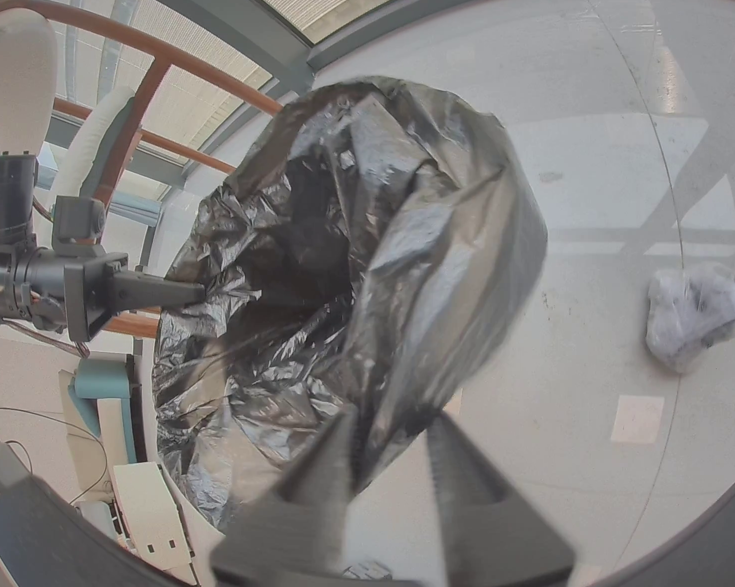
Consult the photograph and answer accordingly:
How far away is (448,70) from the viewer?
357 mm

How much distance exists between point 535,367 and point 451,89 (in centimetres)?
46.3

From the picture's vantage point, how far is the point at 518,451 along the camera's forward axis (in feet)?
0.828

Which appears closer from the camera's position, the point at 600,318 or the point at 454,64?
the point at 600,318

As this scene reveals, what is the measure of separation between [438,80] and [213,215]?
1.485ft

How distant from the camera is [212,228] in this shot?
0.174 metres

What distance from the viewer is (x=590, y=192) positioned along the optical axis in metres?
0.224

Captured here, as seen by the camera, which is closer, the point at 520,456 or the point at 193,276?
the point at 193,276

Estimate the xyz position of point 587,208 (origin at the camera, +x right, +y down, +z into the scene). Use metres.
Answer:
(0.254, -0.096, 0.227)

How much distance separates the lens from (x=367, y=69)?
19.66 inches

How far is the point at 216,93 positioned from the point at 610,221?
4.407 ft

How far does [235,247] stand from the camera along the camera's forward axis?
0.181 m

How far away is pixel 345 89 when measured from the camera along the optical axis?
0.112 meters

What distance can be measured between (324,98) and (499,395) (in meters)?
0.335

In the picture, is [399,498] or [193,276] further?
[399,498]

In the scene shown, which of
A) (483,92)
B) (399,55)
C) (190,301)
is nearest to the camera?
(190,301)

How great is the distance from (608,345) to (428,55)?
59.0cm

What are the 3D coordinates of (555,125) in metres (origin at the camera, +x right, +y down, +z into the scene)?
(0.246, -0.222, 0.248)

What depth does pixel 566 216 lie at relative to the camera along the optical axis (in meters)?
0.244

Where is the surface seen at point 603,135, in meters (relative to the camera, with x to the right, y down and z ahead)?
(0.292, -0.195, 0.207)

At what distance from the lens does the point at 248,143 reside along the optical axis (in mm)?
868

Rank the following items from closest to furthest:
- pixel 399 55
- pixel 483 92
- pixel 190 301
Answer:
1. pixel 190 301
2. pixel 483 92
3. pixel 399 55

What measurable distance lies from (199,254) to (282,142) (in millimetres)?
112
